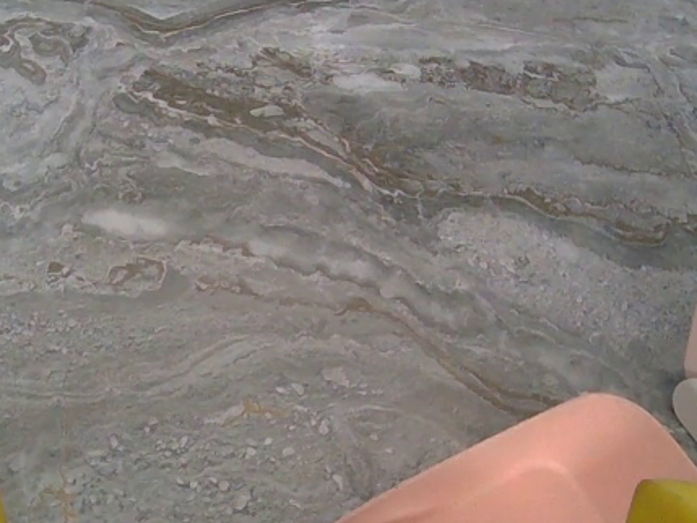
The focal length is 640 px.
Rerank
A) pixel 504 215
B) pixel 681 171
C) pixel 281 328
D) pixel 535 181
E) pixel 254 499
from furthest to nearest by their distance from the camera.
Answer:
pixel 681 171
pixel 535 181
pixel 504 215
pixel 281 328
pixel 254 499

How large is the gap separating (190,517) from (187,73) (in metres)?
0.213

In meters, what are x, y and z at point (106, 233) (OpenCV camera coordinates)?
(-0.096, -0.011, 0.247)

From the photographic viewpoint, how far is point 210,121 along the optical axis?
29.8 cm

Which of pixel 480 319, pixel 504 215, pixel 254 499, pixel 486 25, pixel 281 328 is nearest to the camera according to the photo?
pixel 254 499

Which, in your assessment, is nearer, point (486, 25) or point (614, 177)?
point (614, 177)

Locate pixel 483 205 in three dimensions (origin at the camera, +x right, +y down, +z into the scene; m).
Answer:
(0.064, -0.027, 0.312)

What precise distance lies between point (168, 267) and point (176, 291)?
0.012m

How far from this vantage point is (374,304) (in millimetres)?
260

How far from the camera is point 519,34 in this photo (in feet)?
1.362

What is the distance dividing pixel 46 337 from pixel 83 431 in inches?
1.50

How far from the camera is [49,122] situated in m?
0.273

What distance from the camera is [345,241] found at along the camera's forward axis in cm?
27.6

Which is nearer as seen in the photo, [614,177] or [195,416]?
[195,416]

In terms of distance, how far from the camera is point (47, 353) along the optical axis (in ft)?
0.694

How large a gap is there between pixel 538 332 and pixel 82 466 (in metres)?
0.186

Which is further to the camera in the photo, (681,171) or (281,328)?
(681,171)

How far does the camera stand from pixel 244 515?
0.198 m

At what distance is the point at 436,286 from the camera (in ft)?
0.901

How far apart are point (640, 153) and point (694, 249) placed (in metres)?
0.068

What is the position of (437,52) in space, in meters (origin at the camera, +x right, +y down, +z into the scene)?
(0.052, -0.122, 0.381)

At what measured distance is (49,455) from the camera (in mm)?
192

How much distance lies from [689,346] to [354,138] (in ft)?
0.563
